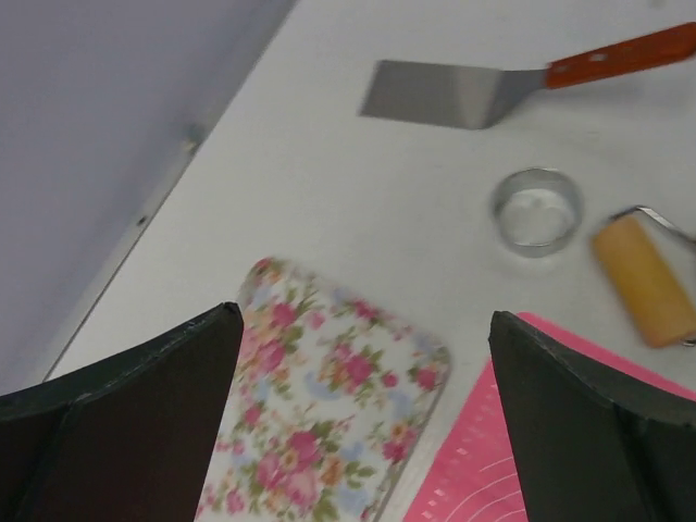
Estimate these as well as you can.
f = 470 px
To open up the sideways distance to the roller at (x=668, y=320), should the arm shift left or right as seen by the wrist camera?
Left.
To move the roller at (x=668, y=320) closer to the middle of the picture, which way would it have to go, right or left?
Left.
